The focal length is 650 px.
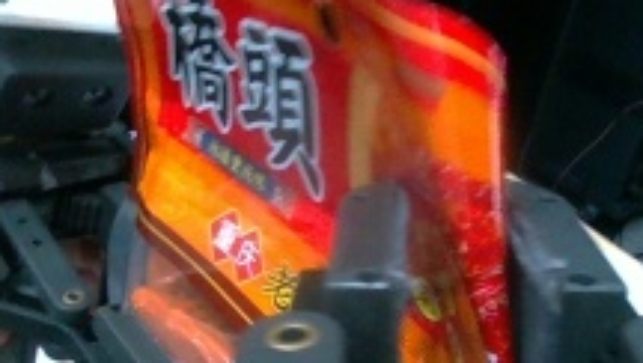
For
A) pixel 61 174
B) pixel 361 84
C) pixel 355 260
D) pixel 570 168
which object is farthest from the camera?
pixel 570 168

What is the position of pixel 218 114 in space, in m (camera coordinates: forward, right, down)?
(0.165, -0.025, -0.016)

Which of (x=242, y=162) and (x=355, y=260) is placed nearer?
(x=355, y=260)

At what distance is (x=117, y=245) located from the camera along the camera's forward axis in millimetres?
204

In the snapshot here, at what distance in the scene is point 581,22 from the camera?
1526 mm

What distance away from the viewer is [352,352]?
0.259ft

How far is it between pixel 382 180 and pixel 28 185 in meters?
0.13

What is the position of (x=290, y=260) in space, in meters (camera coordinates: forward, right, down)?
(0.153, -0.007, 0.019)

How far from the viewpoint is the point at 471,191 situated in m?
0.09

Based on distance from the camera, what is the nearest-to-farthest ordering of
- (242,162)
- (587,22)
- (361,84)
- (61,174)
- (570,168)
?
(361,84)
(242,162)
(61,174)
(587,22)
(570,168)

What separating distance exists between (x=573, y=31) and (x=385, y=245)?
1618 millimetres

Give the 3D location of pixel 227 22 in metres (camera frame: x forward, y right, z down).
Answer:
(0.143, -0.020, -0.034)

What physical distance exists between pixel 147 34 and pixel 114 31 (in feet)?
0.20

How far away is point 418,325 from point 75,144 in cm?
15.8

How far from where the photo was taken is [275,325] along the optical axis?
0.07 m

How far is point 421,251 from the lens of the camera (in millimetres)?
106

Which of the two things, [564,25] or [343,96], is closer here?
[343,96]

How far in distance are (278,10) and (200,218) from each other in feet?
0.22

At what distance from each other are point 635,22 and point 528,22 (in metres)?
0.25

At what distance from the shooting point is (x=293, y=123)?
14.1 cm

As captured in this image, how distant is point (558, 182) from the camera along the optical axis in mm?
1725

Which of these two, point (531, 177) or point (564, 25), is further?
point (531, 177)

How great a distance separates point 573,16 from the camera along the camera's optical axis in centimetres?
152.2
